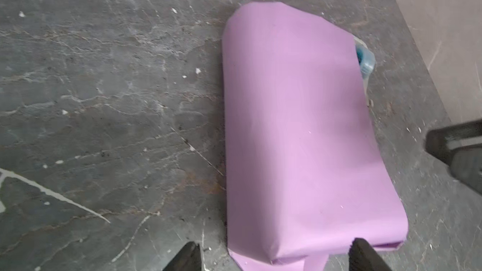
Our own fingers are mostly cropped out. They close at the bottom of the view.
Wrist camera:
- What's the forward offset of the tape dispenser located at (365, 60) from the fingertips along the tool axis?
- To be level with the tape dispenser located at (365, 60), the gripper must still advance 10.7 in.
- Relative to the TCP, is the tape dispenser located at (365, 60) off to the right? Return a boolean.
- true
